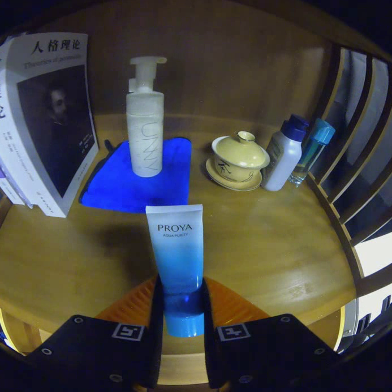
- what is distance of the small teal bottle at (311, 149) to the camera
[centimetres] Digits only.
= 25.8
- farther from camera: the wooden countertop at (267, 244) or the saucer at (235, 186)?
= saucer
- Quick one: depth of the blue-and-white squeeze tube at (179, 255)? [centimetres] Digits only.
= 10.8
